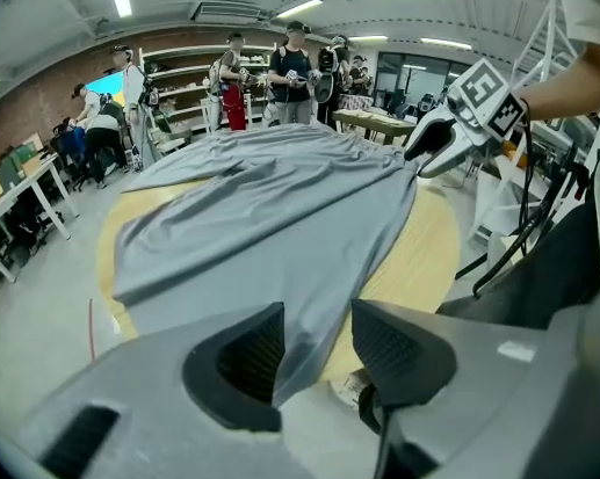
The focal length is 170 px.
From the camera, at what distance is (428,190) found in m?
0.251

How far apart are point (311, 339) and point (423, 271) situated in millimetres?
119

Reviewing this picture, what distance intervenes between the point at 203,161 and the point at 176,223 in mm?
164

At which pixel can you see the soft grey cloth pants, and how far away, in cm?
(273, 215), 19.5 cm

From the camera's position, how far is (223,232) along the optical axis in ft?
0.579

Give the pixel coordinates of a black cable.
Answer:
(526, 186)

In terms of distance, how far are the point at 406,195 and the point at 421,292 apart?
15.8 cm

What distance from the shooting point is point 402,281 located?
142 millimetres

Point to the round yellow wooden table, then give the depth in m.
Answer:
[438,255], 0.157 m

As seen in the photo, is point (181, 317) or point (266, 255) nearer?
point (181, 317)

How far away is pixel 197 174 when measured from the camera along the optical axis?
255mm

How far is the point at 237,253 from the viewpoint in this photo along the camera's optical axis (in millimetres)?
161

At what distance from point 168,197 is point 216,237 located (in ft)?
0.422

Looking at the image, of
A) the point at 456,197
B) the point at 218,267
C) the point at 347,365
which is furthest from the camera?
the point at 456,197

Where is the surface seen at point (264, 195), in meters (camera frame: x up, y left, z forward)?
(0.056, 0.047, 0.218)

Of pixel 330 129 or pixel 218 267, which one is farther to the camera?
pixel 330 129

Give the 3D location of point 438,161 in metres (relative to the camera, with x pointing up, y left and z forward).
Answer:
(0.116, -0.213, 0.208)

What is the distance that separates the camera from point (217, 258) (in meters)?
0.156

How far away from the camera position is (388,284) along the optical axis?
141mm

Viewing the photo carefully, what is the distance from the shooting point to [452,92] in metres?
0.145
